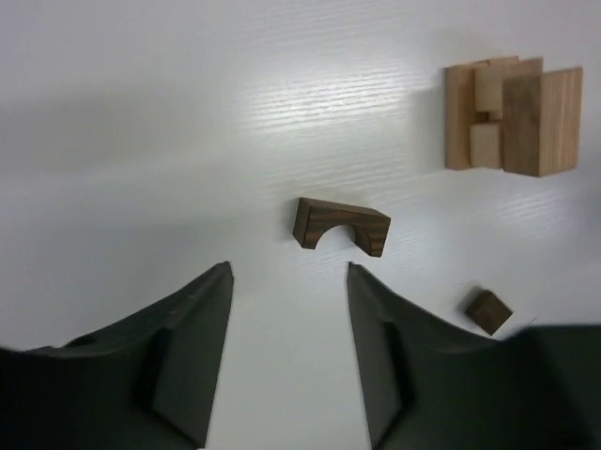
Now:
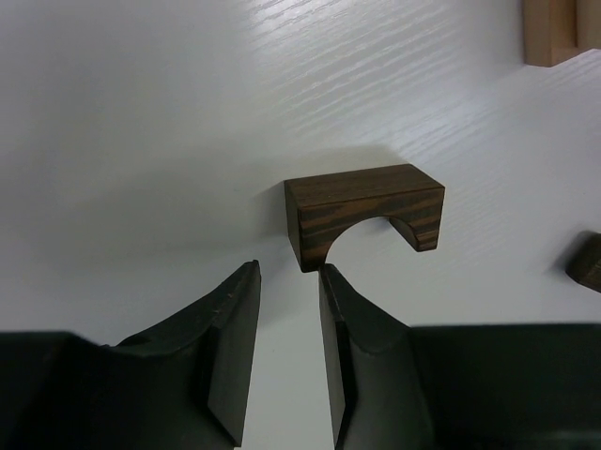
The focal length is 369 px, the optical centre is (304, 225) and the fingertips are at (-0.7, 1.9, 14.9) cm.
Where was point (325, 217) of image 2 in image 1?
[323, 215]
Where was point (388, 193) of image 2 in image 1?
[360, 212]
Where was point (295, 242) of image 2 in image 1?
[300, 230]
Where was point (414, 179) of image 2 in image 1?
[374, 212]
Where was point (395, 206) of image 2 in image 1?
[362, 221]
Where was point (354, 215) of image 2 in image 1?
[339, 219]
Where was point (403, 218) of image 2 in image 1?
[365, 231]
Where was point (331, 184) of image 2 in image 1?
[327, 203]
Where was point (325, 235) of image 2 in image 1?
[320, 227]
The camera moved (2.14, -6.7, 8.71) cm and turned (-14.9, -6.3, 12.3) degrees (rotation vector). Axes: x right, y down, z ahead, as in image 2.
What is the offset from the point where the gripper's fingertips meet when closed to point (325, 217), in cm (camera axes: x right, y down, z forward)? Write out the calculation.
Same point in image 1: (323, 215)
Lens distortion: small
With the camera's turn undone = (323, 215) rotated by (14.9, 6.3, -12.3) degrees = (352, 107)
Shift in y = 107 − 217 = -110 px
Pixels from centre = 107 − 225 = -118 px
Depth = (focal length × move down − pixels from centre × move ahead) / shift = (369 × (-6.7) − (-118) × 8.71) / (-110) = (-2472.3 − (-1027.78)) / (-110) = -1444.52 / (-110) = 13.1 cm
Right of the camera = (x − centre x) × depth / focal length = (325 − 304) × 13.1 / 369 = 0.7 cm
Down from the camera = (y − centre y) × depth / focal length = (217 − 225) × 13.1 / 369 = -0.3 cm
From the fingertips = (right, down, depth) − fingertips = (0.7, -0.3, 13.1) − (-0.7, 1.9, 14.9) = (1.4, -2.2, -1.8) cm
Would the fingertips close on that exact spot? no
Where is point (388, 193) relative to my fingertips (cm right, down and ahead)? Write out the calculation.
Same point in image 1: (360, 212)
Lens distortion: small
With the camera's turn undone = (360, 212) rotated by (14.9, 6.3, -12.3) degrees = (391, 95)
Shift in y = 95 − 193 = -98 px
Pixels from centre = 95 − 225 = -130 px
Depth = (focal length × move down − pixels from centre × move ahead) / shift = (369 × (-6.7) − (-130) × 8.71) / (-98) = (-2472.3 − (-1132.3)) / (-98) = -1340 / (-98) = 13.7 cm
Right of the camera = (x − centre x) × depth / focal length = (388 − 304) × 13.7 / 369 = 3.1 cm
Down from the camera = (y − centre y) × depth / focal length = (193 − 225) × 13.7 / 369 = -1.2 cm
From the fingertips = (right, down, depth) − fingertips = (3.1, -1.2, 13.7) − (-0.7, 1.9, 14.9) = (3.8, -3.1, -1.2) cm
Would the fingertips close on that exact spot? no
